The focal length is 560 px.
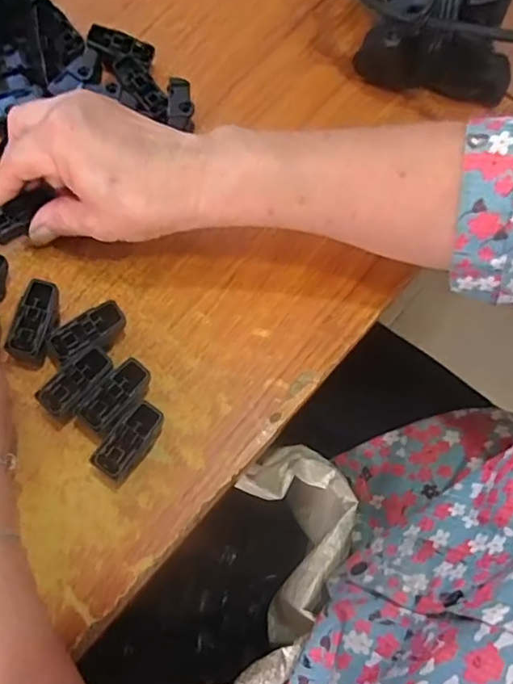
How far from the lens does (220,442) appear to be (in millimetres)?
346

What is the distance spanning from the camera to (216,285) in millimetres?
393

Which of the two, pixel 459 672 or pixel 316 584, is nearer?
pixel 459 672

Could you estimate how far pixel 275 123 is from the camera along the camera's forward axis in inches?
18.00

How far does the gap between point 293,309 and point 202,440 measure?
10.8 centimetres

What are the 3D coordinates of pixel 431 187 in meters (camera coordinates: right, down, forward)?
(0.086, -0.073, 0.324)

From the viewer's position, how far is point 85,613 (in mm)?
295

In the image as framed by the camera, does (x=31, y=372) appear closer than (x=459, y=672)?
No

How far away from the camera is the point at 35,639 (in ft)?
0.775

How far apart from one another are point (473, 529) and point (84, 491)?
0.760 ft

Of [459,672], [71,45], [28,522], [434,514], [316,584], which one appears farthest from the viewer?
[71,45]

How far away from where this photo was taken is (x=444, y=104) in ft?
1.519

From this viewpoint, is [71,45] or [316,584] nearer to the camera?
[316,584]

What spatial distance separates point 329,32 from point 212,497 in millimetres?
358

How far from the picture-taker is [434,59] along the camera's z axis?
1.448 ft

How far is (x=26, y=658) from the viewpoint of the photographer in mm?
225

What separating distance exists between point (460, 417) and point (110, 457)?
0.280m

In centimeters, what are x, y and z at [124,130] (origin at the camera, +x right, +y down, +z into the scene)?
(-7.3, -10.9, 32.5)

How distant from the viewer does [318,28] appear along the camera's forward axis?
1.587 feet

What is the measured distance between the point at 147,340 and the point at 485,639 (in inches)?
9.92

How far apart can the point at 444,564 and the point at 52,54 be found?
16.82 inches

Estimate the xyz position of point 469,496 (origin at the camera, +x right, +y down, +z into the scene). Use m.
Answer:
(0.127, 0.095, 0.344)

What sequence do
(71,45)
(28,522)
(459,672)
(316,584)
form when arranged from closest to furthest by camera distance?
1. (459,672)
2. (28,522)
3. (316,584)
4. (71,45)
